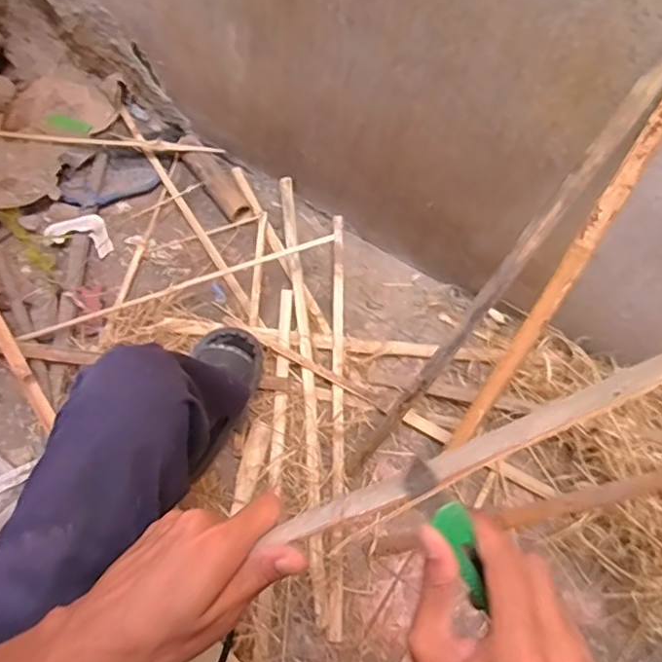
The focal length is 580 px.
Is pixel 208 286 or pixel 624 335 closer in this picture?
pixel 624 335

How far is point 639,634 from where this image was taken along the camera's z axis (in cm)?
86.1

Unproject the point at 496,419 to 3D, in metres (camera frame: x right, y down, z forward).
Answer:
(0.295, 0.157, 1.055)

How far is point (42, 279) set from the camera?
1.133 meters

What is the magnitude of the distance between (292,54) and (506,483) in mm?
840

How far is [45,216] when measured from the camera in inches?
47.46

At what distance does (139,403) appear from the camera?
1.587 ft

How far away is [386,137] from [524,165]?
0.810 ft

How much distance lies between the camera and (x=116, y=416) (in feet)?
1.573

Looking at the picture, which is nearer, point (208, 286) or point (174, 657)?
point (174, 657)

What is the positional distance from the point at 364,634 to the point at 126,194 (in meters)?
0.986

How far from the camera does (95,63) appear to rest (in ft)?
4.316

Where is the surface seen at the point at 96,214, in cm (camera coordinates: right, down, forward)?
(-49.8, -24.7, 121.3)

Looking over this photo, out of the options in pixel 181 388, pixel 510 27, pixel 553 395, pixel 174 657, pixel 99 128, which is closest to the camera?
pixel 174 657

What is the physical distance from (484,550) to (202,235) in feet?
3.429

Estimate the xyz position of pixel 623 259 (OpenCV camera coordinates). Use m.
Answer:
(0.437, -0.107, 0.898)

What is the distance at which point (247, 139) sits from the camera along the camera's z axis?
4.119 ft

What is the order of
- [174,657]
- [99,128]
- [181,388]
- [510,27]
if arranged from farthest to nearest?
[99,128] > [510,27] > [181,388] > [174,657]

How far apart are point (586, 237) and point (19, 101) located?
125.2 centimetres

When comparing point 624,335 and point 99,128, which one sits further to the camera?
point 99,128

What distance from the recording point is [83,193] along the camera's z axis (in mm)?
1238

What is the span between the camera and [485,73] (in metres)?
0.856

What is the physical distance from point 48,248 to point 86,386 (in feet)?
2.656
